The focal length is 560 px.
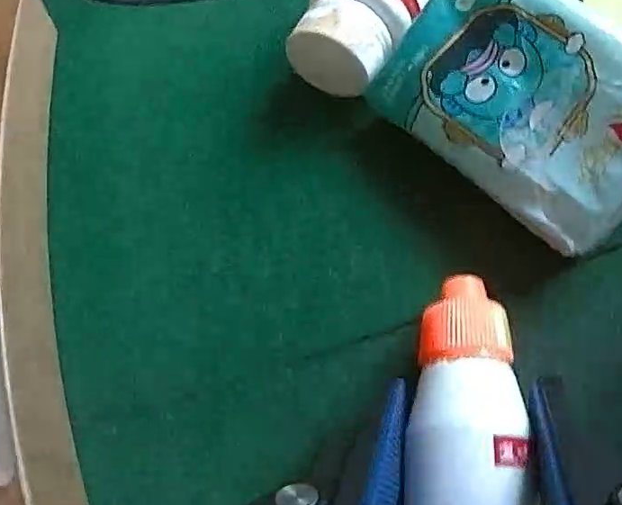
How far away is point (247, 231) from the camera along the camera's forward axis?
156 mm

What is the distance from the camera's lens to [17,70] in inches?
6.37

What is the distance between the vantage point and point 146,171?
0.173m

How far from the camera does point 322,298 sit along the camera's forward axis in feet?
0.470

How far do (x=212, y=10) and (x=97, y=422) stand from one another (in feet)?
0.494

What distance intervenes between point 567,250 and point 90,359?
13.3cm

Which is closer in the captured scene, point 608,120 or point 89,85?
point 608,120

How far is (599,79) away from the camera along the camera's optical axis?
0.114 m

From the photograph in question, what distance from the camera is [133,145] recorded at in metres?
0.179

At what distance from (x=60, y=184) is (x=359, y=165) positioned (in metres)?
0.105

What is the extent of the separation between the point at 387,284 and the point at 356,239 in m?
0.016

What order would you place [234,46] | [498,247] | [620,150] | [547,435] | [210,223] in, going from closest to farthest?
[547,435], [620,150], [498,247], [210,223], [234,46]

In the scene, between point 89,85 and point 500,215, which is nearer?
point 500,215

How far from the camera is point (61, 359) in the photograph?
153 mm

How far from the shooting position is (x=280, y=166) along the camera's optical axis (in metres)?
0.163

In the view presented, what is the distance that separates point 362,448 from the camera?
0.311ft

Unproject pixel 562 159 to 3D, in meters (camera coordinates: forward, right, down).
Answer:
(0.119, 0.059, -0.022)

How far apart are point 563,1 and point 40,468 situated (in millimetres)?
170

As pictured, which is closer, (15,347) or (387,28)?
(15,347)

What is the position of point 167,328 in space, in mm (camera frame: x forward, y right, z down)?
(149, -40, 20)

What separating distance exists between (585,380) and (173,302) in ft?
0.365

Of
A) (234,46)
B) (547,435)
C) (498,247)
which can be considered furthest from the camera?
(234,46)

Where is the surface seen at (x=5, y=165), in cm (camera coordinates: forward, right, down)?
(14.0, -9.0, -2.3)
